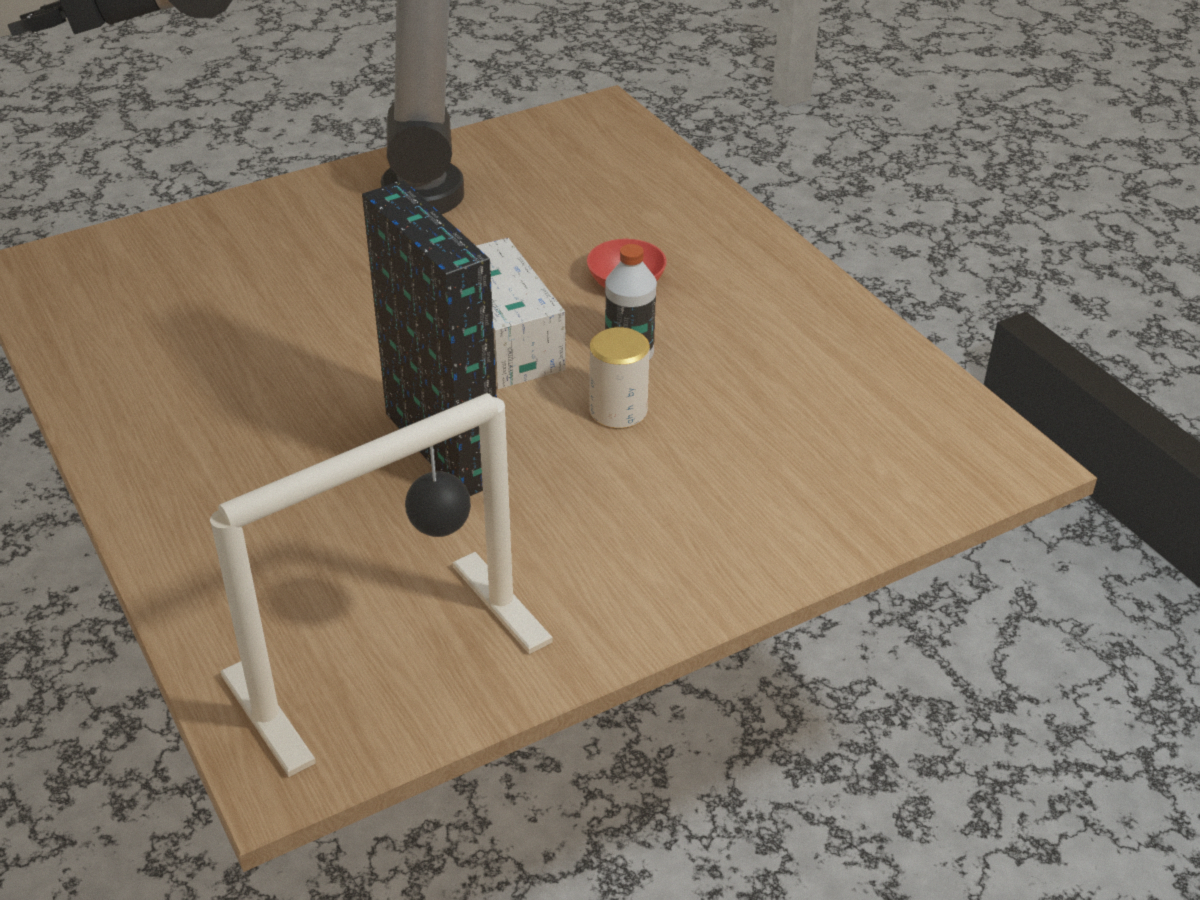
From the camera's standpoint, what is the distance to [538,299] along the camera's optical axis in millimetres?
1988

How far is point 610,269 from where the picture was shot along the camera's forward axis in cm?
219.9

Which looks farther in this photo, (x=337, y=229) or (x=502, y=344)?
(x=337, y=229)

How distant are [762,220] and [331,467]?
3.526ft

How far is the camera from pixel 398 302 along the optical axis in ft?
5.826

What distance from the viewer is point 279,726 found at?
5.130 feet

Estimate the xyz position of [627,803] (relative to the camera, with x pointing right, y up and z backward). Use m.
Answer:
(0.047, -0.608, -2.635)

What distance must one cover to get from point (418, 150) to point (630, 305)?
0.480 meters

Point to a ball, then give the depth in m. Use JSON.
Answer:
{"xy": [437, 504], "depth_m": 1.524}

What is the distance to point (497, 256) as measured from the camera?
2063 millimetres

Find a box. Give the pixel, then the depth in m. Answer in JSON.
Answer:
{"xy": [430, 320], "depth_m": 1.712}

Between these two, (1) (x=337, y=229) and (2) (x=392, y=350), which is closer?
(2) (x=392, y=350)

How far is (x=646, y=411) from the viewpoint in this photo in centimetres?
195.4

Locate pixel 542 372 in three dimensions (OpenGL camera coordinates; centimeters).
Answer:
(-7.6, 10.2, -201.7)

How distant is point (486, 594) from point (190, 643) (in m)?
0.325

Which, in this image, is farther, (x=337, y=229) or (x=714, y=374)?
(x=337, y=229)

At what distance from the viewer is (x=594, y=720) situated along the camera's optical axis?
2771 millimetres

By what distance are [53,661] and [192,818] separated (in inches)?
18.95

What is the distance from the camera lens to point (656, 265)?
7.162 feet
